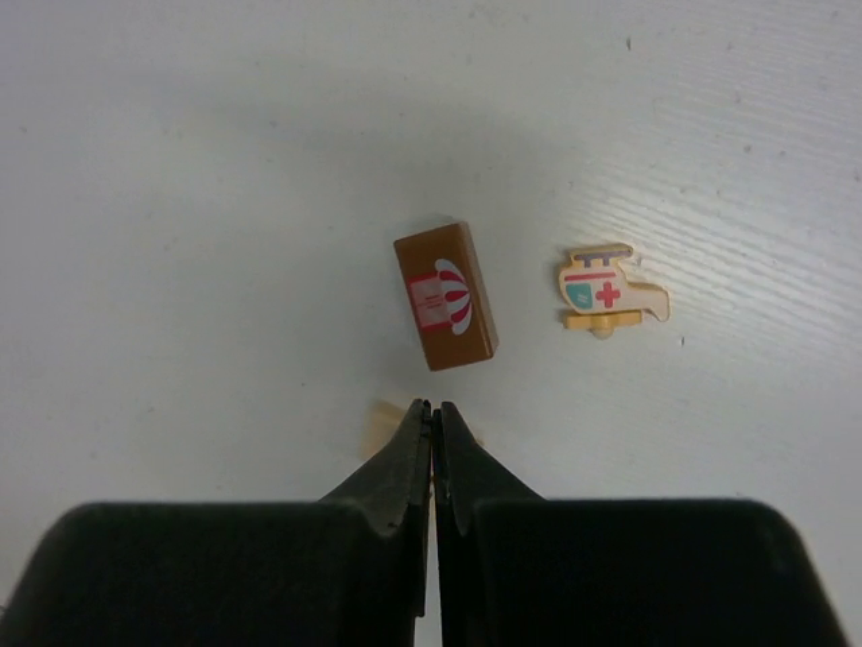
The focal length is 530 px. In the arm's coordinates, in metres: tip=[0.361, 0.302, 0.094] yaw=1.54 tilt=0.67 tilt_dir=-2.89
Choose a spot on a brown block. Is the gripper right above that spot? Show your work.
Brown block: at (438, 262)
Spot straight below the gripper: (473, 345)
Error right in the image ≈ -0.015 m
Error up in the image ≈ 0.035 m
Image right, in the arm's axes = (cos(yaw), sin(yaw)) = (cos(1.54), sin(1.54)) = (0.031, 1.000)
Image up, in the arm's axes = (-sin(yaw), cos(yaw)) = (-1.000, 0.031)
Move = error right × image right + error up × image up = -0.015 × (0.031, 1.000) + 0.035 × (-1.000, 0.031) = (-0.035, -0.014) m
Goal = tip + move = (0.361, 0.302) + (-0.035, -0.014) = (0.326, 0.288) m
Length of the move = √((-0.035)² + (-0.014)²) = 0.038 m
Lined up (within 0.02 m)? 0.038 ≥ 0.02, so no
